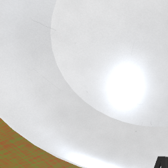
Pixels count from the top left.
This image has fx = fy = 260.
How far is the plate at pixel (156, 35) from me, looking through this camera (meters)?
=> 0.165
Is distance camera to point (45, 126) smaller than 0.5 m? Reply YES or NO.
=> YES
